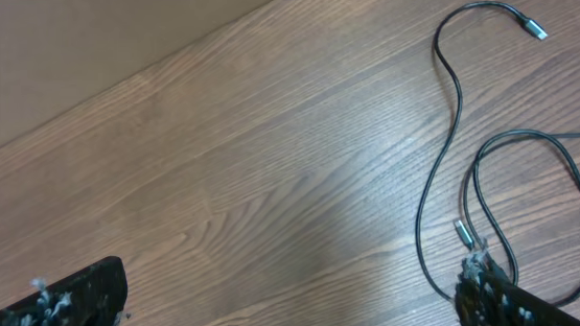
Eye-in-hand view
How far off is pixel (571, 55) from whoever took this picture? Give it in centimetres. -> about 40.5 cm
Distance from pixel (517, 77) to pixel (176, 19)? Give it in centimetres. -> about 44.8 cm
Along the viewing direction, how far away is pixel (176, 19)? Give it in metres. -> about 0.456 m
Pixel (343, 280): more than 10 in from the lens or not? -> yes
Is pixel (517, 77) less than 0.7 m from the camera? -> yes
